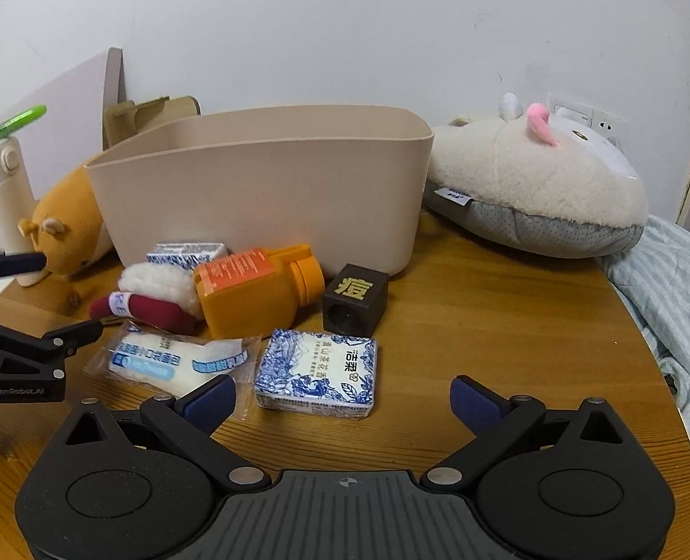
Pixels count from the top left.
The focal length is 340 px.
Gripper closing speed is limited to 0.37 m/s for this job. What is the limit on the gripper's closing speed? 0.37 m/s
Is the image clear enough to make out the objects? Yes, the scene is well lit and the main objects are easy to make out.
How much more depth does the blue-white carton near (187, 253) have than the orange bottle near (254, 291)? Give it in centimeters. Answer in JSON. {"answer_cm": 3.1}
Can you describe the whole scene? A large beige bin stands on a wooden table against a pale wall, with an orange bottle, a small black box and several patterned packs in front of it. A fluffy white plush with a grey underside sits to the right, and an orange-brown plush is on the left. Black gripper parts are visible along the bottom and left edges.
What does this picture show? A robot gripper faces a wooden table holding a beige bin, an orange bottle, small packs and plush toys.
Please tell me the depth of the dark cube near (356, 300) as seen from the camera. Give it in centimeters. Answer in JSON. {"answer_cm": 20.3}
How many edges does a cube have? A cube has 12 edges.
Which is closest to the camera between the bread packet near (169, 363) and the beige container near (268, 188)? Answer in JSON. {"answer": "bread packet"}
